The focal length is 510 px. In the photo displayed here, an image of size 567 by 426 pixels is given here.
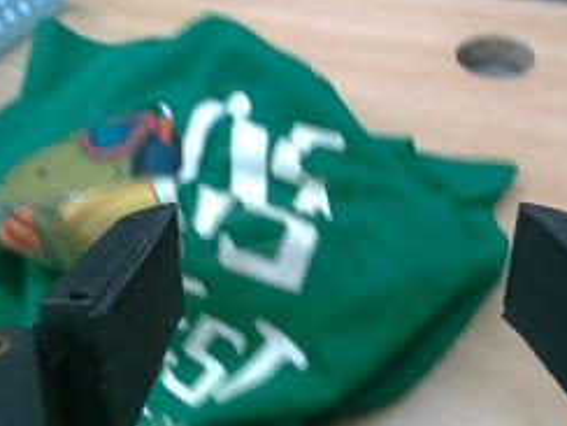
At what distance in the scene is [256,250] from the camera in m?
0.189

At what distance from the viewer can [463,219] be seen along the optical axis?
224mm

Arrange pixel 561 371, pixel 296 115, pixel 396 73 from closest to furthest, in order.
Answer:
pixel 561 371 < pixel 296 115 < pixel 396 73

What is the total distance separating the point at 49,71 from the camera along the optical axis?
13.93 inches

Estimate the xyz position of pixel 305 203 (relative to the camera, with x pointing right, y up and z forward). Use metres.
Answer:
(0.009, 0.004, 0.210)

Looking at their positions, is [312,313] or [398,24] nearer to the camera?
[312,313]

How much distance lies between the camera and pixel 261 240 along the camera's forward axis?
191 millimetres

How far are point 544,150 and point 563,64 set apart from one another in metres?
0.084

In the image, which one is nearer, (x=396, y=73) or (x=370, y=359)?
(x=370, y=359)

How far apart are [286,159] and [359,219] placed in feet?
0.140

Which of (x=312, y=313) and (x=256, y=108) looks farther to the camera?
(x=256, y=108)

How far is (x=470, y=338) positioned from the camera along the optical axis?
0.643 feet

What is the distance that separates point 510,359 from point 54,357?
0.172m

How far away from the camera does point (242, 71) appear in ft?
0.832

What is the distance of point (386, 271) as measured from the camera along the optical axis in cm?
19.2

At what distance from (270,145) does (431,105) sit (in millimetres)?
118

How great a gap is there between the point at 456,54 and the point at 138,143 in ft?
0.705

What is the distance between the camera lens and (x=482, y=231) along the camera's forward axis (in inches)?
8.64

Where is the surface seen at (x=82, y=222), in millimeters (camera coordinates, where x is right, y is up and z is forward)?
(-78, -4, 199)

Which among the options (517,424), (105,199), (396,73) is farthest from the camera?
(396,73)

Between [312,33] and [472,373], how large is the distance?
0.264 meters

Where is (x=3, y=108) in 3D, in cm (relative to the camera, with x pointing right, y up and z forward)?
(-18.7, 7.0, 34.0)

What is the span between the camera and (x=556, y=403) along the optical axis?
0.577 ft
